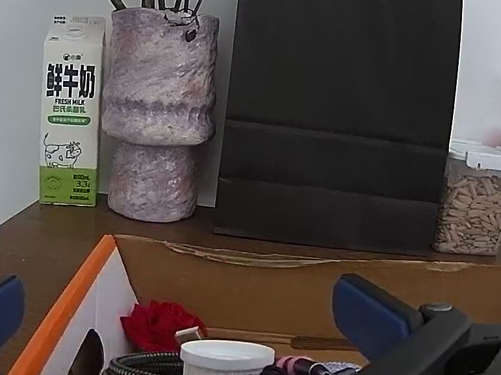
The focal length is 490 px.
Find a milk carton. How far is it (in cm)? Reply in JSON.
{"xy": [73, 53], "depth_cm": 55.9}
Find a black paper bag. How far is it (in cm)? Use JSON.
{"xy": [344, 71], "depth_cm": 49.6}
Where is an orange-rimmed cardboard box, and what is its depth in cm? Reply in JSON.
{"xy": [275, 299], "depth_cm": 32.2}
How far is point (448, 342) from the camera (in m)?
0.077
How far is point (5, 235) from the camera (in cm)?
48.6
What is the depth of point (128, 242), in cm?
32.4
